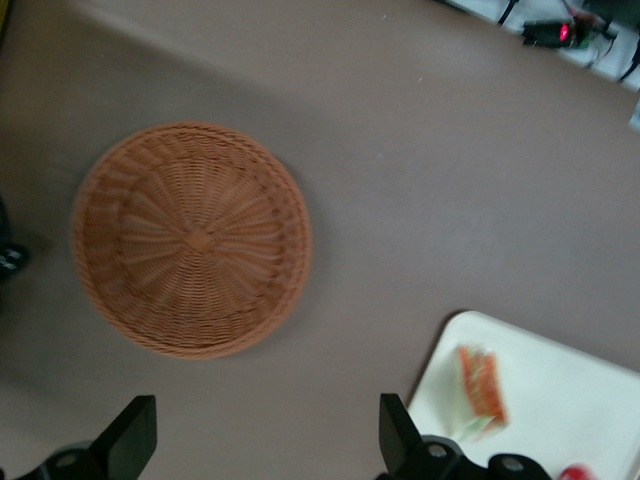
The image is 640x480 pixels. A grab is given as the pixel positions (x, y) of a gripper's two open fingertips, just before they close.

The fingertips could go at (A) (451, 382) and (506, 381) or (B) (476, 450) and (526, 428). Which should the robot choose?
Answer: A

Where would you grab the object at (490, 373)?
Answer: [[455, 398], [503, 393]]

